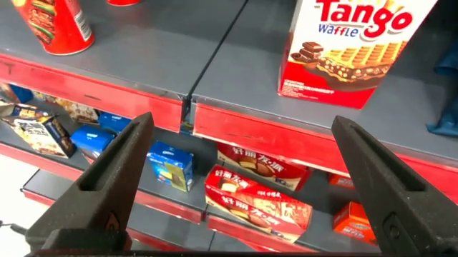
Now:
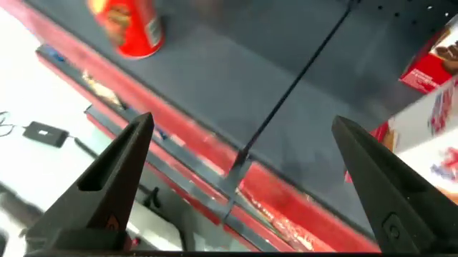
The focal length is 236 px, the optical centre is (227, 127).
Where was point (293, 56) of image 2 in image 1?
[212, 31]
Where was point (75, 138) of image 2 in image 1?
[11, 225]
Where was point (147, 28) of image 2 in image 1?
[76, 19]
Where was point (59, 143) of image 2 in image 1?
out of view
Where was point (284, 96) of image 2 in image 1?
[212, 56]
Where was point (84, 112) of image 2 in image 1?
[21, 190]
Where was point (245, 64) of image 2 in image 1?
[173, 42]
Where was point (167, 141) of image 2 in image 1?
hidden
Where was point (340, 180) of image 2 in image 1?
[275, 97]
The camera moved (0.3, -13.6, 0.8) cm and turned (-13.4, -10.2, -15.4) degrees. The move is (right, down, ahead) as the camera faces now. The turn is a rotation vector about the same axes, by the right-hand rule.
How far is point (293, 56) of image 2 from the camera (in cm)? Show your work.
Same point in image 1: (212, 31)
Lens distortion: small
Corrected for the turn = (212, 31) rotated by (13.4, 10.2, 15.4) degrees = (293, -38)
Parallax in y = -38 - 56 = -94 px
Pixels from centre = -38 - 127 = -165 px
Depth = (focal length · move down - pixels from centre · move ahead) / parallax = (236 · (-13.6) - (-165) · 0.8) / (-94) = (-3209.6 - (-132)) / (-94) = -3077.6 / (-94) = 32.7 cm
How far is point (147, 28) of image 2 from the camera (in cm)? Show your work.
Same point in image 1: (76, 19)
Lens distortion: small
Corrected for the turn = (76, 19) rotated by (13.4, 10.2, 15.4) degrees = (153, -79)
Parallax in y = -79 - 28 = -107 px
Pixels from centre = -79 - 127 = -206 px
Depth = (focal length · move down - pixels from centre · move ahead) / parallax = (236 · (-13.6) - (-206) · 0.8) / (-107) = (-3209.6 - (-164.8)) / (-107) = -3044.8 / (-107) = 28.5 cm
